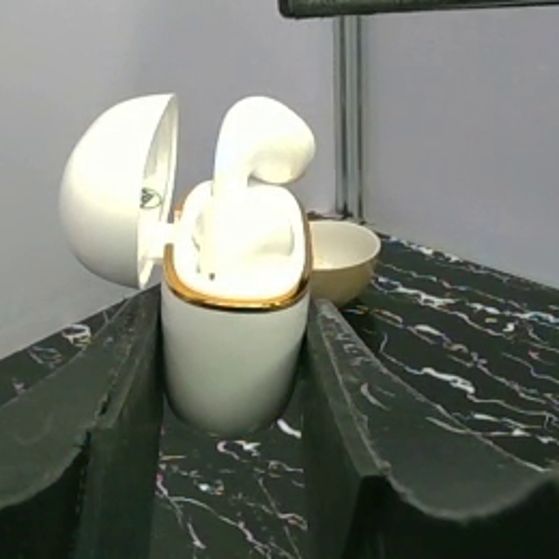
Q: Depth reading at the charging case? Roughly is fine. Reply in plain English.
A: 12 cm, roughly.
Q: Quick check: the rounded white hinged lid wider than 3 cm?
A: no
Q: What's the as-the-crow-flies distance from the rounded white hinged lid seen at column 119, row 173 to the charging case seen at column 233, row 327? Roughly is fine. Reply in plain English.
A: 3 cm or so.
